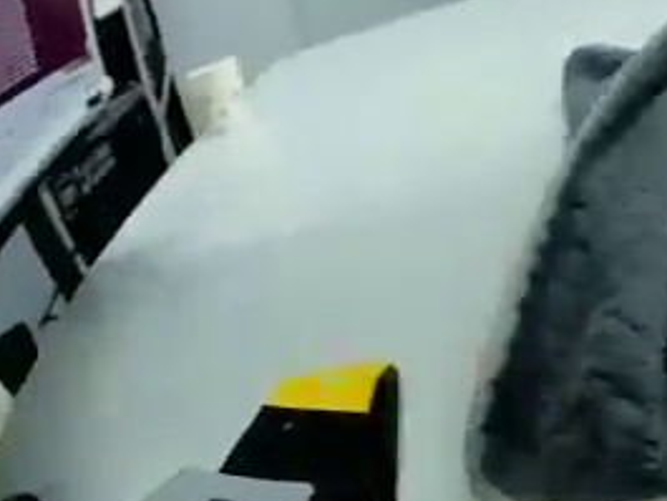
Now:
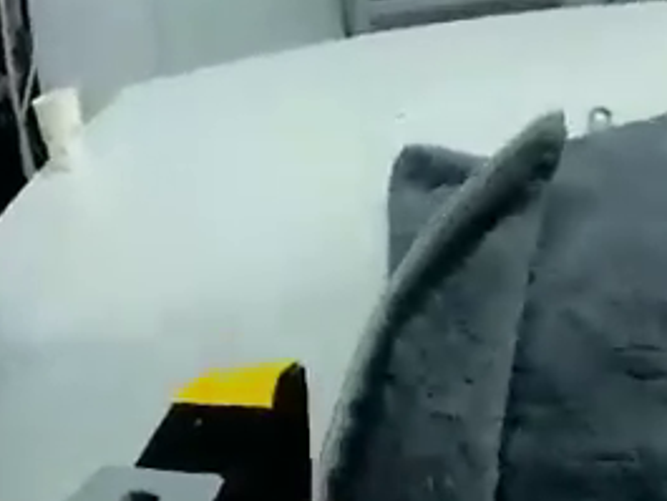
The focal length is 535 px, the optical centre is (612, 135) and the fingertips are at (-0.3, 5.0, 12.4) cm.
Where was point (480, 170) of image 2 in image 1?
[646, 48]
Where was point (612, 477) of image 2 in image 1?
out of view
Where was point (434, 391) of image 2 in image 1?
[616, 209]
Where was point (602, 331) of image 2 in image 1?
out of view
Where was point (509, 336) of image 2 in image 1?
out of view
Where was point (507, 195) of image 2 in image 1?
out of view
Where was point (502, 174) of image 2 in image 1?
[665, 51]
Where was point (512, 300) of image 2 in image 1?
out of view
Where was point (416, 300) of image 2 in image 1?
[598, 147]
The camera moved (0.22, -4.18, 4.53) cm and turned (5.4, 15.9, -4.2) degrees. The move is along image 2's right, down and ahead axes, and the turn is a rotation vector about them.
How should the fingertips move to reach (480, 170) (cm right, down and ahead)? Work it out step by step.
Match in image 1: (646, 48)
Lens distortion: small
Without the rotation = (646, 48) rotated by (-5.4, -15.9, 4.2) degrees = (501, 95)
Parallax in y = 95 - 170 = -75 px
Pixels from centre = 95 - 135 = -40 px
Depth = (focal length × move down - pixels from centre × move ahead) / parallax = (535 × (-4.18) - (-40) × 4.53) / (-75) = (-2236.3 - (-181.2)) / (-75) = -2055.1 / (-75) = 27.4 cm
Right of the camera ≈ -6.9 cm
Down from the camera ≈ 1.9 cm
Offset = (right, down, depth) - fingertips = (-6.9, 1.9, 27.4) - (-0.3, 5.0, 12.4) = (-6.6, -3.1, 15.0) cm
Would closing now pinch that exact spot? no
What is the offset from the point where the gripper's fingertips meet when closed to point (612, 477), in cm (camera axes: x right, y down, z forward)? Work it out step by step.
Match in image 1: out of view, so can't triangulate
Depth by eye ≈ 14.8 cm
Right of the camera ≈ 0.0 cm
Down from the camera ≈ 11.1 cm
Offset = (right, down, depth) - fingertips = (0.0, 11.1, 14.8) - (-0.3, 5.0, 12.4) = (0.3, 6.1, 2.4) cm
Would closing now pinch that exact spot? no
